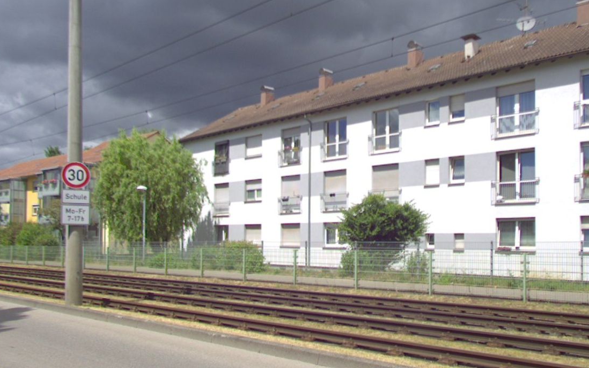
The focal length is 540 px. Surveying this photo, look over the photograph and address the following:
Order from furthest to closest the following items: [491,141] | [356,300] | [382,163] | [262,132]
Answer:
[262,132] → [382,163] → [491,141] → [356,300]

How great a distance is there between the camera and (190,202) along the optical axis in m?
33.0

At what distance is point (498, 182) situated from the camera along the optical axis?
22.3 metres

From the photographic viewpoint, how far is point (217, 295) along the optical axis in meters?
15.0

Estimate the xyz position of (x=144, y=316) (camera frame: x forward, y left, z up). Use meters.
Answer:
(11.47, 3.19, -2.76)

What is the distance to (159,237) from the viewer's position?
3325 centimetres

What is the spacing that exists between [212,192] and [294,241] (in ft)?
28.5

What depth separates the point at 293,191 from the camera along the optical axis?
31553mm

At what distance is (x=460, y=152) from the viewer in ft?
77.5

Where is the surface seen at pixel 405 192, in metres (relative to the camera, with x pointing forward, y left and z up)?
(25.62, -5.37, -0.39)

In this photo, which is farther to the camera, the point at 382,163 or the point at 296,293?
the point at 382,163

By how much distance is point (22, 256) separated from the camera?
33245 mm

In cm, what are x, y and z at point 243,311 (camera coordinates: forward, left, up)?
(1186, 112, -276)

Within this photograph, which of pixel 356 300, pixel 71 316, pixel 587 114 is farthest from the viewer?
pixel 587 114

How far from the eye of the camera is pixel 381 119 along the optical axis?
95.8ft

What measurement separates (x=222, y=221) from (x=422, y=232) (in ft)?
59.4

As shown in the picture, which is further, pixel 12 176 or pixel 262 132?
pixel 12 176

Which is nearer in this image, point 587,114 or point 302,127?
point 587,114

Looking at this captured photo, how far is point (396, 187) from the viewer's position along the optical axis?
26.2m

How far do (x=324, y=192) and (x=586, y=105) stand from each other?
45.8 feet

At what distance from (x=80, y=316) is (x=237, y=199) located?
25.1m

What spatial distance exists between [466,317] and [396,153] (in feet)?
56.3

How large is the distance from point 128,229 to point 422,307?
24867mm
